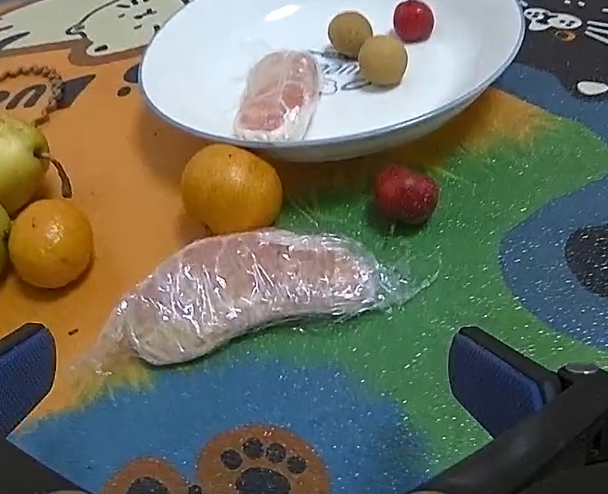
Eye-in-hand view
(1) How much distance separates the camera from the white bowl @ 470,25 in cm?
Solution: 32.2 centimetres
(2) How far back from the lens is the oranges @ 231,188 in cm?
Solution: 24.5 centimetres
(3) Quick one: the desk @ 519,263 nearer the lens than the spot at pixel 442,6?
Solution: yes
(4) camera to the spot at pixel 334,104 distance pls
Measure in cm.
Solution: 31.7 centimetres
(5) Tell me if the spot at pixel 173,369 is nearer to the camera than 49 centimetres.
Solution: yes
